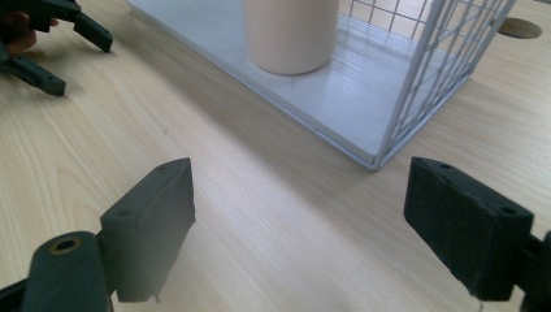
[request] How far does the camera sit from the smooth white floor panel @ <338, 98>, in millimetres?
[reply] 233 millimetres
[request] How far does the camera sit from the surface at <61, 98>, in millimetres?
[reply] 273 millimetres
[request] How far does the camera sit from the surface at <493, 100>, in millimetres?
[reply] 245 millimetres
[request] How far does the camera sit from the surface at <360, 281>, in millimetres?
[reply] 157 millimetres
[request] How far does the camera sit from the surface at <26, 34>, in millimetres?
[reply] 305 millimetres
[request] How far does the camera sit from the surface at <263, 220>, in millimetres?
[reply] 183 millimetres
